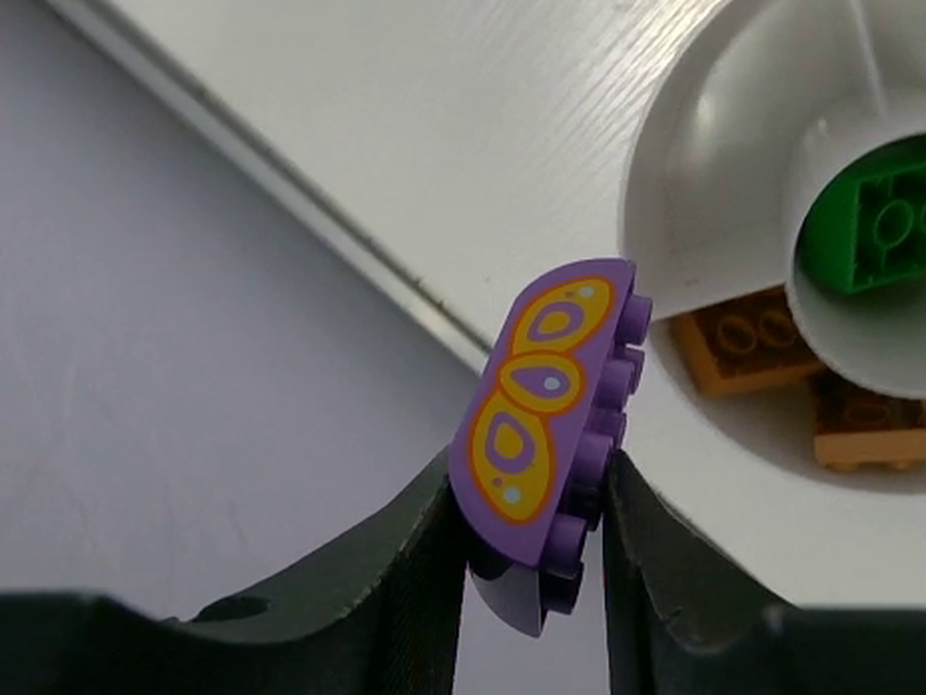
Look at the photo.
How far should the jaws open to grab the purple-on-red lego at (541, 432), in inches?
Looks like 1.0 inches.
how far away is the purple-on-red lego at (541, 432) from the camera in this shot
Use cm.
13.0 centimetres from the camera.
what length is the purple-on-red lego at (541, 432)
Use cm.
It measures roughly 6.5 centimetres.
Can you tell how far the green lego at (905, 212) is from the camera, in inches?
I'd say 8.2 inches.
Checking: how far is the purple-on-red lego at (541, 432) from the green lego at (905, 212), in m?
Around 0.134 metres.
